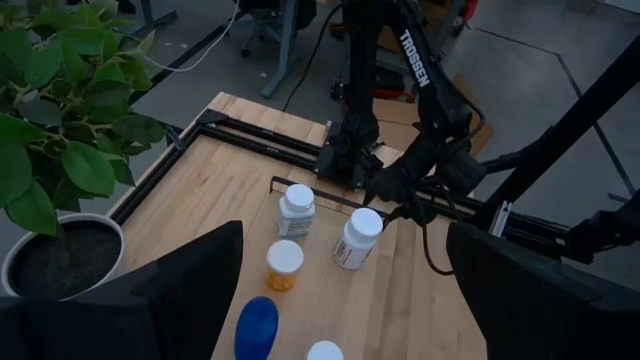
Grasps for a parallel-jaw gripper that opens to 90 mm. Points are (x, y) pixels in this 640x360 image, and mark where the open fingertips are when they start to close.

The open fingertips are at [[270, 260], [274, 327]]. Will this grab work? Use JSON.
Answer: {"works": false, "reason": "finger_hits_object"}

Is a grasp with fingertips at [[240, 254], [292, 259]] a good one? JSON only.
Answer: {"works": false, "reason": "finger_hits_object"}

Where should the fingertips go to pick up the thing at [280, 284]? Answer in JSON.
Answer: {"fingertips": [[257, 261], [306, 272]]}

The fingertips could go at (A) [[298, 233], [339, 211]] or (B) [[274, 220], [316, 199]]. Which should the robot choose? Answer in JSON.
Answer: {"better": "B", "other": "misses"}

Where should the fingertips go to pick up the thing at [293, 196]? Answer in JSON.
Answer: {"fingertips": [[271, 203], [321, 215]]}

